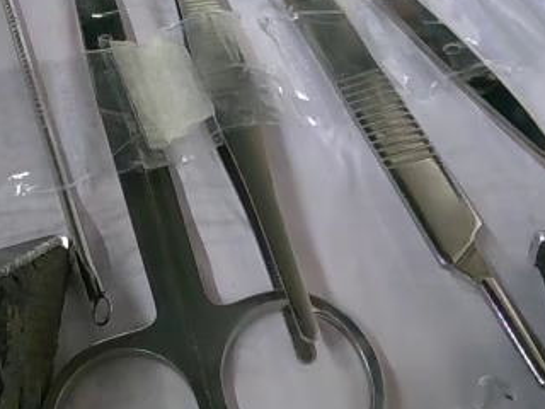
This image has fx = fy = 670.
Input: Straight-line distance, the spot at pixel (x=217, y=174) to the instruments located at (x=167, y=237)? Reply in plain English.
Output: In the real scene, the spot at pixel (x=217, y=174) and the instruments located at (x=167, y=237) are separated by 0.015 m, point to point.
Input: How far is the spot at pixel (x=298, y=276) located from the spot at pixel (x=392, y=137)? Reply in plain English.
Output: Between the spot at pixel (x=298, y=276) and the spot at pixel (x=392, y=137), the distance is 0.033 m.
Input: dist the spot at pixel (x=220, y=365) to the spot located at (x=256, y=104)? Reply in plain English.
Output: The direct distance between the spot at pixel (x=220, y=365) and the spot located at (x=256, y=104) works out to 0.049 m.
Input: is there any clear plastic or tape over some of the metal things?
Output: yes, there is
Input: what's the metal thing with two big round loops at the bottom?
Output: it's a pair of scissors or a similar tool with finger loops.
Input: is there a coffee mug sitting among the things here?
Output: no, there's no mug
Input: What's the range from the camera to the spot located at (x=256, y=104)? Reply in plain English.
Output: From the look of it, the spot located at (x=256, y=104) is 0.122 m from the camera.
